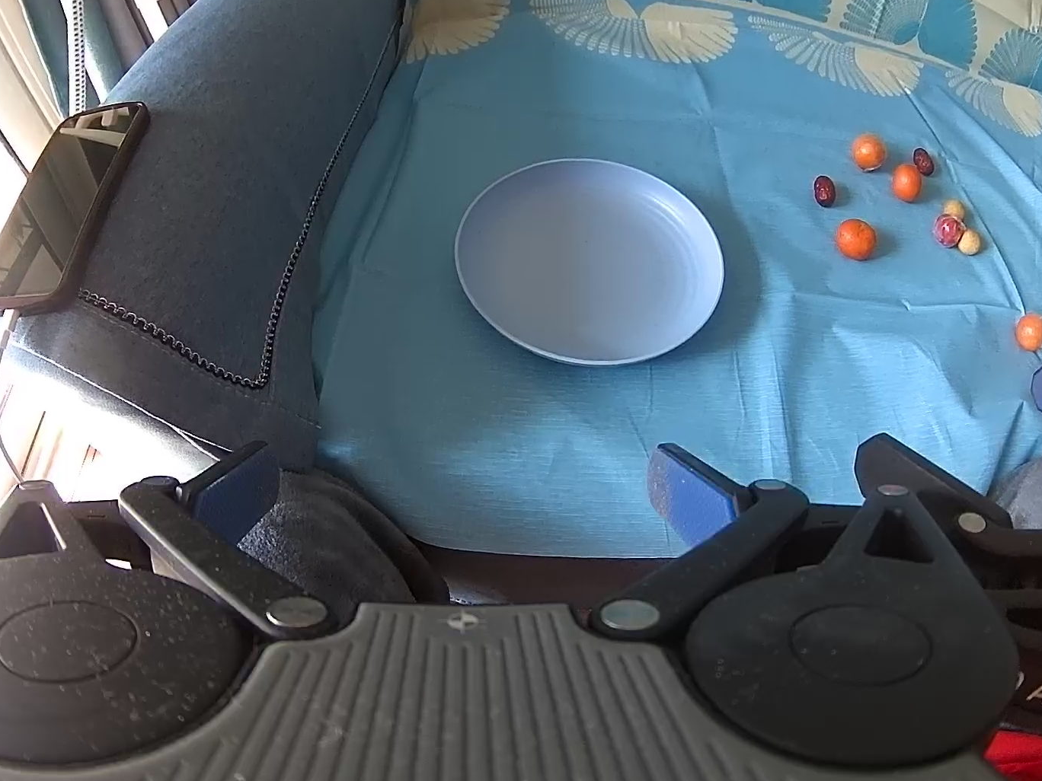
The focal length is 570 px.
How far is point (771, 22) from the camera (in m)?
0.616
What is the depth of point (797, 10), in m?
0.606
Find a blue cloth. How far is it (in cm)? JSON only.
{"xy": [485, 446], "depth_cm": 34.9}
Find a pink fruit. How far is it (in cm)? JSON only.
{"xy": [947, 229], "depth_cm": 39.3}
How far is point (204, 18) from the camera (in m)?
0.412
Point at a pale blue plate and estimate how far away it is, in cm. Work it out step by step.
Pixel: (587, 260)
Endpoints: (455, 261), (722, 261)
Size in pixels = 722 − 455 = 267 px
Actual size ≈ 19.9 cm
Depth = focal length × actual size / size in pixels = 570 × 19.9 / 267 = 42.5 cm
